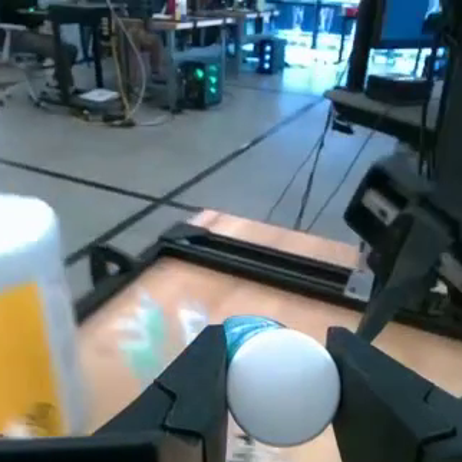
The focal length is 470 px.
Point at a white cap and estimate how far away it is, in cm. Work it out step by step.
Location: (281, 378)
Edges: (283, 329), (283, 445)
Span in pixels = 445 - 329 = 116 px
Actual span: about 2.1 cm
Depth = focal length * actual span / span in pixels = 470 * 2.1 / 116 = 8.5 cm
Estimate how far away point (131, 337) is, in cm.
55.0
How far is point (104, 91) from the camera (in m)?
4.40
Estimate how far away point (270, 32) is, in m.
5.40
